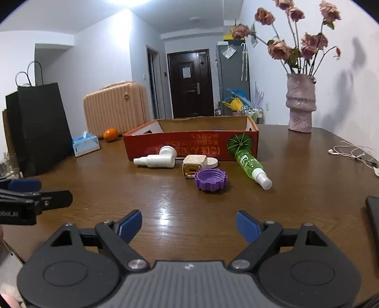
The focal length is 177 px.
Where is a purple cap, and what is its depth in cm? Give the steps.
Position in the image: (210, 179)
Opposite edges: (195, 180), (226, 179)
Size in pixels = √((226 - 195)² + (180 - 179)²) = 31 px
Actual size ≈ 5.2 cm
Distance = focal length × actual size / size in pixels = 177 × 5.2 / 31 = 29.7 cm
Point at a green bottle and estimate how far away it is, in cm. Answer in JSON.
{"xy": [252, 165], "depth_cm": 29.6}
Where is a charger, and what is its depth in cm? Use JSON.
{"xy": [193, 167], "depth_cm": 32.3}
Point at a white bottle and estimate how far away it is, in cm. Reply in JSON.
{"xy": [156, 160], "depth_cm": 37.9}
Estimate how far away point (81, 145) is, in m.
0.55
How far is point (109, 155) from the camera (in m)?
0.52
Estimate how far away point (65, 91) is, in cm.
273.3
